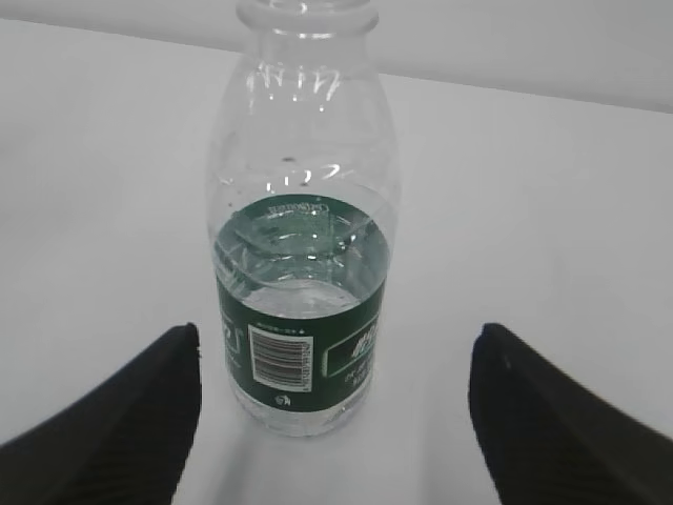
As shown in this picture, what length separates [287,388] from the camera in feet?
0.578

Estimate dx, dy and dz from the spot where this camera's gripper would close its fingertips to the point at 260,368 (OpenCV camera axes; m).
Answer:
(-0.025, 0.020, 0.052)

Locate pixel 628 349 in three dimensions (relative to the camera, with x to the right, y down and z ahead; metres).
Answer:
(0.134, 0.054, 0.240)

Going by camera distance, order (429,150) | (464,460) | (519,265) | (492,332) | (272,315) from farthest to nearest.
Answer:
1. (429,150)
2. (519,265)
3. (464,460)
4. (272,315)
5. (492,332)

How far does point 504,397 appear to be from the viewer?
0.330 ft

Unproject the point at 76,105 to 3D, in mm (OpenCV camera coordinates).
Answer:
(-196, -95, 388)

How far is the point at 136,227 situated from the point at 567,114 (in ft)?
1.098

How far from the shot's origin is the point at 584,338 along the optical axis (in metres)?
0.245

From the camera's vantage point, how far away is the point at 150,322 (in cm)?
24.1

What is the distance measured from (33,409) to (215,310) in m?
0.081

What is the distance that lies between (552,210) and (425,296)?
0.115 metres

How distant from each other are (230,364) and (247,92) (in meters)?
0.281

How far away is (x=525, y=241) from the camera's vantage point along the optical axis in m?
0.296

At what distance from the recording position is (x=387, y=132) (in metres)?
0.381

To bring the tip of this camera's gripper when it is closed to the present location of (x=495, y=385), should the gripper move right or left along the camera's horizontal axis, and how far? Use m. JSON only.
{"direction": "right", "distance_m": 0.033}

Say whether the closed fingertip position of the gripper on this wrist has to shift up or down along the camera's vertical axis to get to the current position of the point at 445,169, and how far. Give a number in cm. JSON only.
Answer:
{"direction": "up", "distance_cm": 6.8}

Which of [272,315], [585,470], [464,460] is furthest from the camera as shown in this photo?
[464,460]

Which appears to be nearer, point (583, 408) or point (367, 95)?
point (583, 408)

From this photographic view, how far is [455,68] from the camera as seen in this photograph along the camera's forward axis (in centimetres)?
45.3

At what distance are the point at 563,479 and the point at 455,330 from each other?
0.168 m

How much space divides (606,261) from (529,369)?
0.222m

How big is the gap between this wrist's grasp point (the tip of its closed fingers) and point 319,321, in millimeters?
33

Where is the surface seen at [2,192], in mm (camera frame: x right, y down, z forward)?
(-199, -24, 307)

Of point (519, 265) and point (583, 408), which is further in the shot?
point (519, 265)

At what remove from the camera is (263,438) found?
0.659ft

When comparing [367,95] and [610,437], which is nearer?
[610,437]

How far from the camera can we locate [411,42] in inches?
17.41
